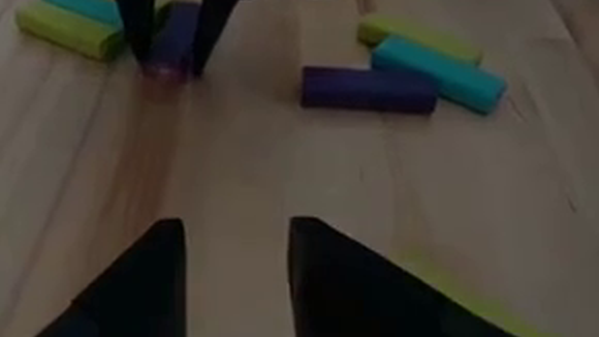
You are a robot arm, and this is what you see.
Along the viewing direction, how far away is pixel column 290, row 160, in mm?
357 millimeters.
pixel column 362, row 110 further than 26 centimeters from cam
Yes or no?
Yes.
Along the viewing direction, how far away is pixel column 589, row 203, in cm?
36.0 centimeters.
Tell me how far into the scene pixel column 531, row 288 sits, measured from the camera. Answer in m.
0.311 meters.
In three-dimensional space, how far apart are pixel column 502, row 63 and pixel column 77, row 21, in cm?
27.6 centimeters.
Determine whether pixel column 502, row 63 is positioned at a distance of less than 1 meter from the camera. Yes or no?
Yes.
